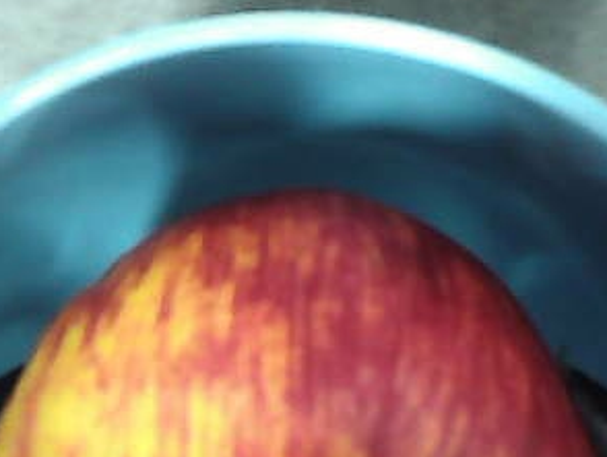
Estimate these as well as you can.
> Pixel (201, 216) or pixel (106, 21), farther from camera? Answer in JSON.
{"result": "pixel (106, 21)"}
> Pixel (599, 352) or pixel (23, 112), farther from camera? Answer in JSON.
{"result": "pixel (599, 352)"}
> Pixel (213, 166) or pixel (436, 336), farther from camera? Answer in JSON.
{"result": "pixel (213, 166)"}
